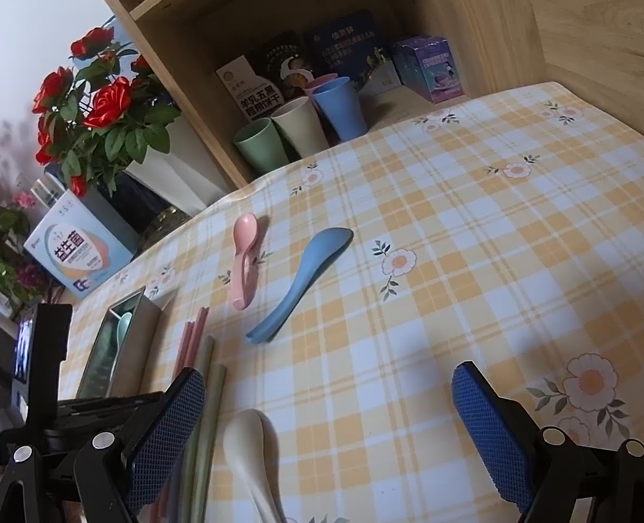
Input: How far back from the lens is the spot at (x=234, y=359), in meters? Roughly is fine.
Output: 0.28 m.
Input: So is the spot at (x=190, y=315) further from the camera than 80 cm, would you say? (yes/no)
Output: No.
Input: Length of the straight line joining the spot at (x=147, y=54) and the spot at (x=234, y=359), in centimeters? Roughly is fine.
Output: 41 cm.
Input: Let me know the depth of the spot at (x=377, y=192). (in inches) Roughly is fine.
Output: 14 in.
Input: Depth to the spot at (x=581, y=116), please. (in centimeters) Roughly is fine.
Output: 30 cm.
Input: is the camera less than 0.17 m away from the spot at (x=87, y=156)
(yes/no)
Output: No.
